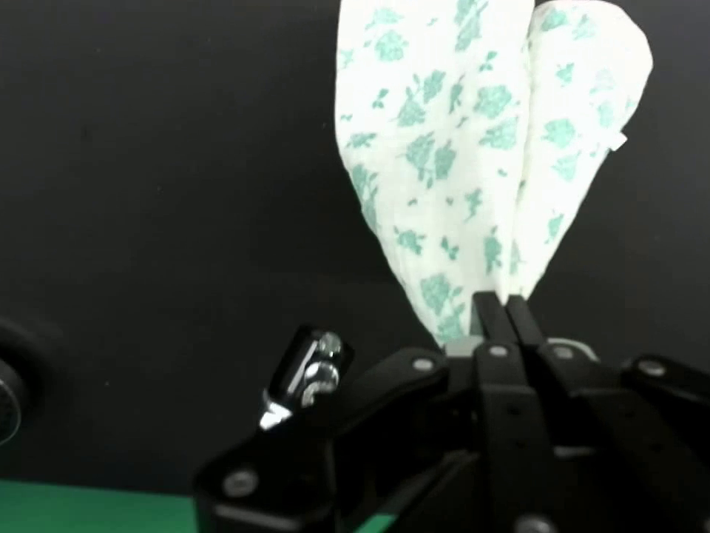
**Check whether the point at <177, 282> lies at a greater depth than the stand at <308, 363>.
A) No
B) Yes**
B

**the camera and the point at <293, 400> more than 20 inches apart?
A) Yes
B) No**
B

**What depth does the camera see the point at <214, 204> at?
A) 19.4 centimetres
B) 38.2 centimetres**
B

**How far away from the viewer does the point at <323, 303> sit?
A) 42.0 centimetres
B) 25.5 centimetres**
A

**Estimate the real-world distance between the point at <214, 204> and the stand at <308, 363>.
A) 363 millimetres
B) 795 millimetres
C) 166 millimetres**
C

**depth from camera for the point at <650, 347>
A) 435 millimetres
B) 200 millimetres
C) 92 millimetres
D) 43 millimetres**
A

